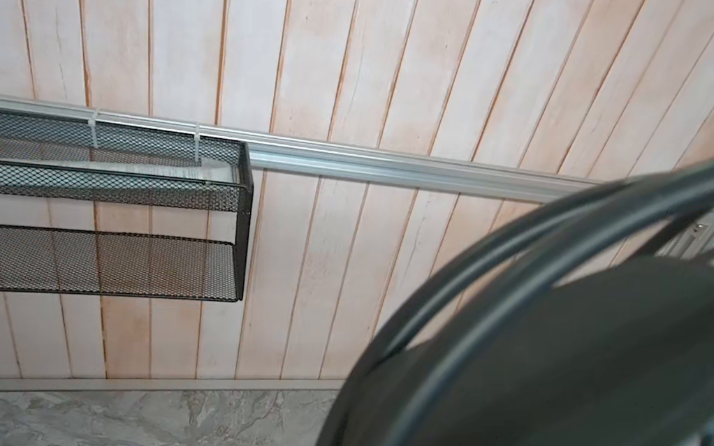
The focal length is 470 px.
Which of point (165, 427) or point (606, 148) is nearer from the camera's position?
point (165, 427)

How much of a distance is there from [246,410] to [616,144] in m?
0.652

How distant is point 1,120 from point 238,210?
0.252 metres

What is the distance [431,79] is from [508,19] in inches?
4.15

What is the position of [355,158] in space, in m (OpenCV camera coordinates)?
(-0.006, -0.069, 0.584)

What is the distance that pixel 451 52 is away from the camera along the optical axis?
60.2cm

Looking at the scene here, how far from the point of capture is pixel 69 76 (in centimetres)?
49.2

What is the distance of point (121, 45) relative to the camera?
495 millimetres

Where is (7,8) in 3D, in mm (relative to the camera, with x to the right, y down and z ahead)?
(-340, -193, 450)

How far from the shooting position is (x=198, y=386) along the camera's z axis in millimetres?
694

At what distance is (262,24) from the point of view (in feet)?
1.729

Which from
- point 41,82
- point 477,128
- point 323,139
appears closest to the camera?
point 41,82

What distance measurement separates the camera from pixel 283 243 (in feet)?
2.180

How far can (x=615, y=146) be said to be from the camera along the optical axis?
72.9 cm

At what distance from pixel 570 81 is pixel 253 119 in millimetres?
411

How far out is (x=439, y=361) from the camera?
0.065 meters

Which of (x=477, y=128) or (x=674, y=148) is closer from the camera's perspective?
(x=477, y=128)

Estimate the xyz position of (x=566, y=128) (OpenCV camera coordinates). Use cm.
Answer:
(28.1, -11.6, 69.6)

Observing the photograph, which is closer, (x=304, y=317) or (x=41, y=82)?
(x=41, y=82)

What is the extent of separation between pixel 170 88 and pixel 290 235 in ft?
0.771

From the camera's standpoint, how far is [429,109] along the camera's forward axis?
0.630 m

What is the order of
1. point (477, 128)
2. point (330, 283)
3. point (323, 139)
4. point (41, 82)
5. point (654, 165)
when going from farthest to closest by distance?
point (654, 165)
point (330, 283)
point (477, 128)
point (323, 139)
point (41, 82)

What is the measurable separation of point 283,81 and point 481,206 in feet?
1.120
